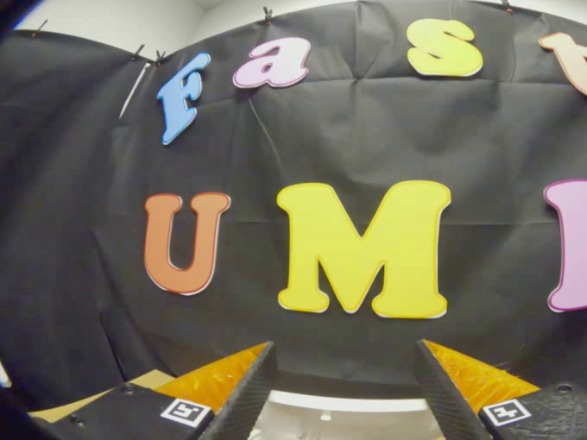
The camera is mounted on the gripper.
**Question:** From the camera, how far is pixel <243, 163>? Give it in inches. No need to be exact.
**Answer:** That's 25 in.

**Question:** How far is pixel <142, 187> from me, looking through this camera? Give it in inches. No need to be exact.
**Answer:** Close to 31 in.

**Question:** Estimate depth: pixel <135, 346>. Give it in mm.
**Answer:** It's roughly 741 mm from the lens.

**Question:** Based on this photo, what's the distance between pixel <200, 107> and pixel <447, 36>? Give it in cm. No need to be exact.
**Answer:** Approximately 72 cm.

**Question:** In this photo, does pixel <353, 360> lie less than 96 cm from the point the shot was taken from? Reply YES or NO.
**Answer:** YES

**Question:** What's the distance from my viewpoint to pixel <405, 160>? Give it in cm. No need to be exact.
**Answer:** Pixel <405, 160> sits about 48 cm away.

